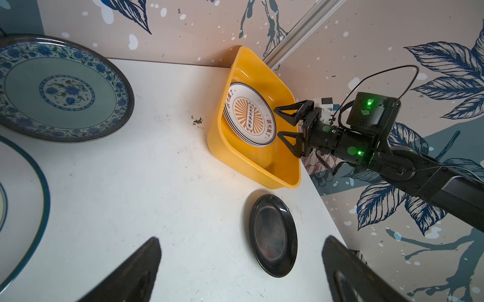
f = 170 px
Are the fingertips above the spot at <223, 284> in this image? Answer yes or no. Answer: Yes.
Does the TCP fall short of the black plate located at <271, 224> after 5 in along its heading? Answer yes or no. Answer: Yes.
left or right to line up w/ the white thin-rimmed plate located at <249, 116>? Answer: right
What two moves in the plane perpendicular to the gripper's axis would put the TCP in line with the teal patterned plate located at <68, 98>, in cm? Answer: The sideways and vertical offset from the gripper's axis to the teal patterned plate located at <68, 98> is 23.4 cm to the left and 4.0 cm up.
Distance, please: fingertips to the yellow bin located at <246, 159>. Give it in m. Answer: I estimate 0.221 m.
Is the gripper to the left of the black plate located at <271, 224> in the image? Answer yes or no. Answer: Yes.
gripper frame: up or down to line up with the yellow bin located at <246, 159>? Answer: To aim directly at the yellow bin located at <246, 159>, the end effector must shift, in its own frame, down.
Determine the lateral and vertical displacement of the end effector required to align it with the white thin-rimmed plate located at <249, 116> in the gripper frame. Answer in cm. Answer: It's 2.9 cm to the right and 4.8 cm down.
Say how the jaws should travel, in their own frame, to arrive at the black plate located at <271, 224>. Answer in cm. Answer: Using the gripper's own axes, the move from the fingertips to the black plate located at <271, 224> is 7.1 cm to the right, 22.8 cm down and 20.5 cm forward.
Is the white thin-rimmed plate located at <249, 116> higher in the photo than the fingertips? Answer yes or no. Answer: Yes.
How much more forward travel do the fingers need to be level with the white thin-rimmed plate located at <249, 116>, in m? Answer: About 0.380 m along the axis.
